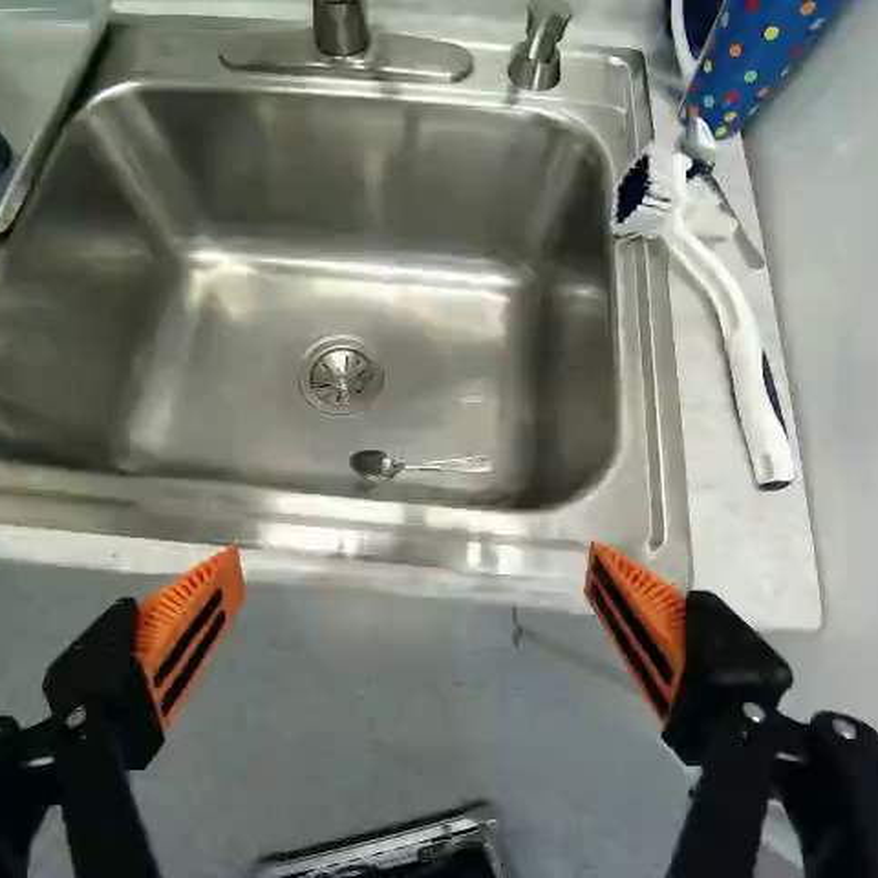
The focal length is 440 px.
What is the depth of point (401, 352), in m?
0.57
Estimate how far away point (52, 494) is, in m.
0.33
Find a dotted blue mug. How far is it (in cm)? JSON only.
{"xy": [760, 52], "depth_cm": 33.4}
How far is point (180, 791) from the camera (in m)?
0.99
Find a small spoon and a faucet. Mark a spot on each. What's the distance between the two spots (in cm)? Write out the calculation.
Small spoon: pixel (419, 465), depth ≈ 52.6 cm
Faucet: pixel (342, 24), depth ≈ 38.8 cm
Offset in the image plane ≈ 40.8 cm
Depth offset = 52.6 - 38.8 = 13.8 cm
Total distance = √(offset in the image plane² + depth offset²) = √(40.8² + 13.8²) = 43.1 cm
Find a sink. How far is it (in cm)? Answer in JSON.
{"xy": [357, 277], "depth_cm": 58.4}
